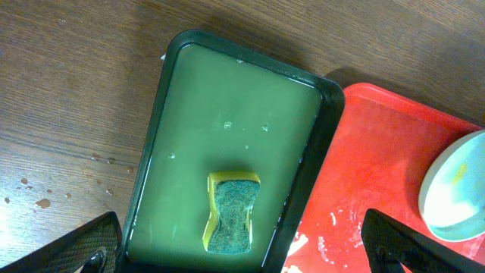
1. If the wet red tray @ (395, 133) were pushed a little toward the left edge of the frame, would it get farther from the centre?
No
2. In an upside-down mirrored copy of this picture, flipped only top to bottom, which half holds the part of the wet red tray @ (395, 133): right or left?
Right
